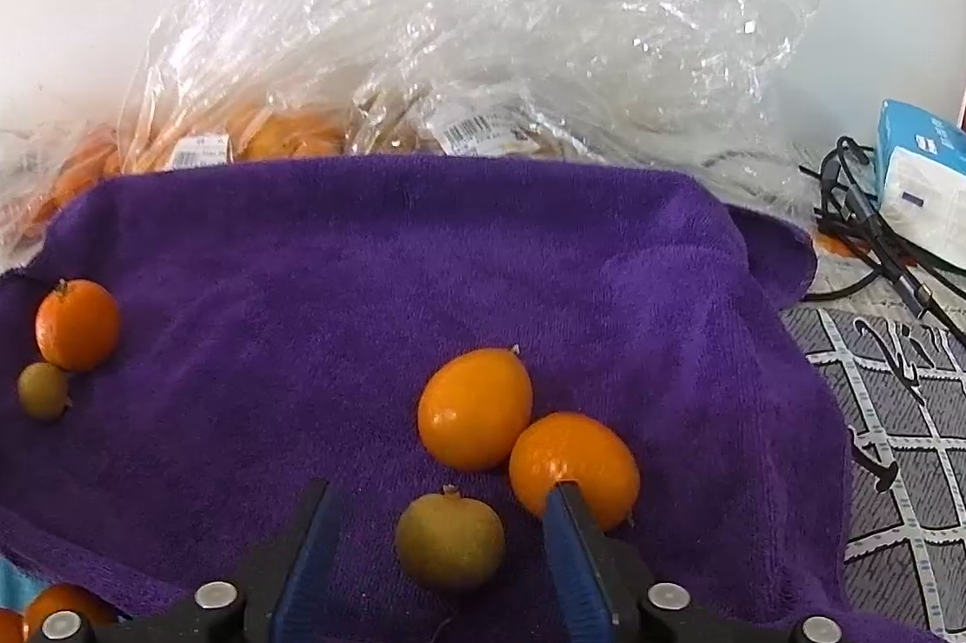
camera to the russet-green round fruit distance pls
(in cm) In this image, the depth of the russet-green round fruit is roughly 12.3 cm.
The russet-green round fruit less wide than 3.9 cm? Yes.
